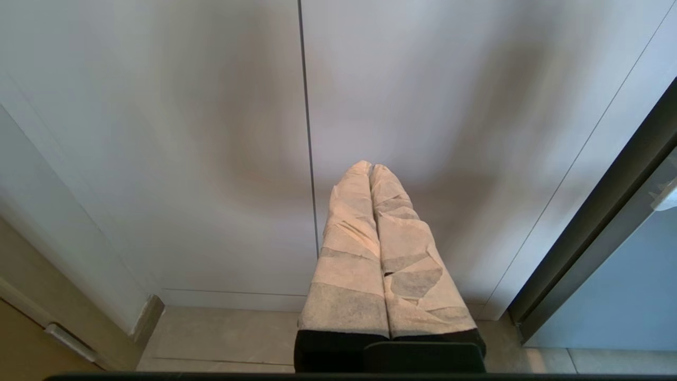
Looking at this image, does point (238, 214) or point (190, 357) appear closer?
point (238, 214)

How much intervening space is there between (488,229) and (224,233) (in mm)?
577

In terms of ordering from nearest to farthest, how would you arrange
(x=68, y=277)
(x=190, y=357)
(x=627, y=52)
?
(x=627, y=52), (x=68, y=277), (x=190, y=357)

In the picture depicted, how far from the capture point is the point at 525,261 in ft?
2.633

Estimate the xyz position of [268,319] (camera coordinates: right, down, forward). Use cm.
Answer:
(-21.4, 37.8, 104.8)

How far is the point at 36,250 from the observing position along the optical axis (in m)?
0.623

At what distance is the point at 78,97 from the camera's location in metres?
0.532

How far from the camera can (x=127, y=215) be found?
73.7 centimetres

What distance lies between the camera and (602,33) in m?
0.441

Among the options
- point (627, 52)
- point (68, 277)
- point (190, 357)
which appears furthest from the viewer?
point (190, 357)

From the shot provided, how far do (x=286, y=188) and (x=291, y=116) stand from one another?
0.538 ft

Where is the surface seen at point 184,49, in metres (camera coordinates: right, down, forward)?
(-0.213, -0.202, 0.475)

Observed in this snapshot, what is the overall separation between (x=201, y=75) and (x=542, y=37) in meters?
0.471

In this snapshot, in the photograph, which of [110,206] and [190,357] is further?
[190,357]

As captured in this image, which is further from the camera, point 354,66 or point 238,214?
point 238,214

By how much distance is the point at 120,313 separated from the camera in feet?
2.884

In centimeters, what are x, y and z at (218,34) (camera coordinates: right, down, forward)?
(-16.1, -21.5, 46.0)

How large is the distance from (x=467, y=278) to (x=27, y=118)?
0.954m

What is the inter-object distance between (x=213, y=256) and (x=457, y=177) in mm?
598

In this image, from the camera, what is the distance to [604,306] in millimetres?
787

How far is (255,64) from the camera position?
0.489m

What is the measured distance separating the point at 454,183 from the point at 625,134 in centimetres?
27.3

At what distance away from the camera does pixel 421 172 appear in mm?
623
